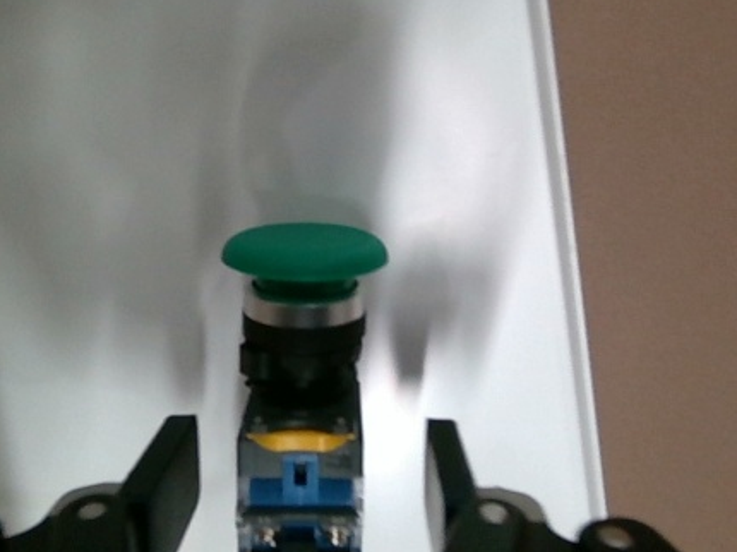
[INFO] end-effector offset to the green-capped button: left 0.3 cm, up 5.0 cm and back 0.8 cm
